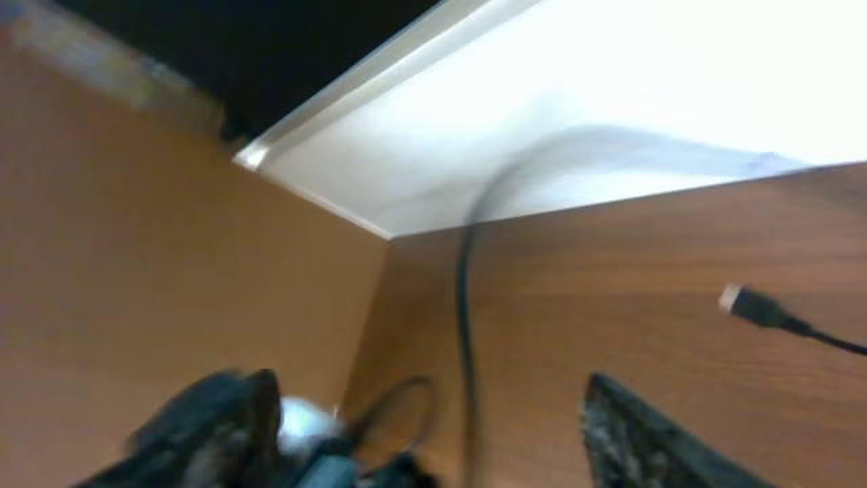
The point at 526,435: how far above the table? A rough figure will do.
0 mm.

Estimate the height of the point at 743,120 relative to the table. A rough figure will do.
109 mm.

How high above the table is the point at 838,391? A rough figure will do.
0 mm.

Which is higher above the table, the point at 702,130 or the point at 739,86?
The point at 739,86.

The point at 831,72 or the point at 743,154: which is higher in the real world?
The point at 831,72.

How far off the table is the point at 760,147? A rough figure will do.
52 mm.

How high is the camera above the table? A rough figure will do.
571 mm.

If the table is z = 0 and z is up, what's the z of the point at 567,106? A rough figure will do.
218 mm.

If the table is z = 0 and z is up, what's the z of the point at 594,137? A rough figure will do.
151 mm.

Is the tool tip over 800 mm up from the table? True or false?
False.

